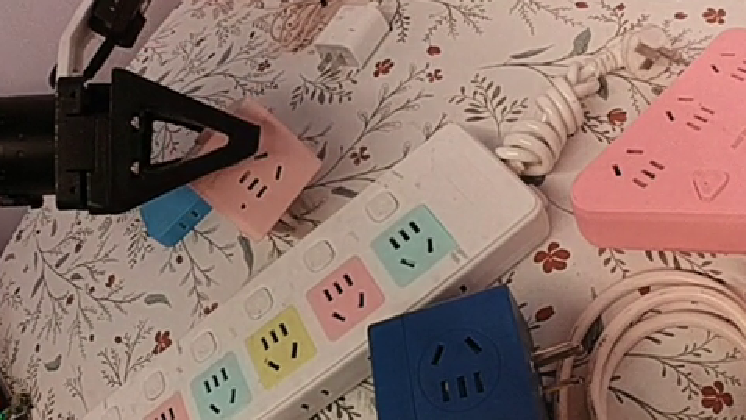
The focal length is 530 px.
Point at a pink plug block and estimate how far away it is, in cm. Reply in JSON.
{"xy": [255, 191], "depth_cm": 28.8}
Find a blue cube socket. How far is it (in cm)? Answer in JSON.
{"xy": [459, 395], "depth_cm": 18.0}
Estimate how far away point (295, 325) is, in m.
0.26
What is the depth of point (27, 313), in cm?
44.4
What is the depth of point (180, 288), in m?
0.36
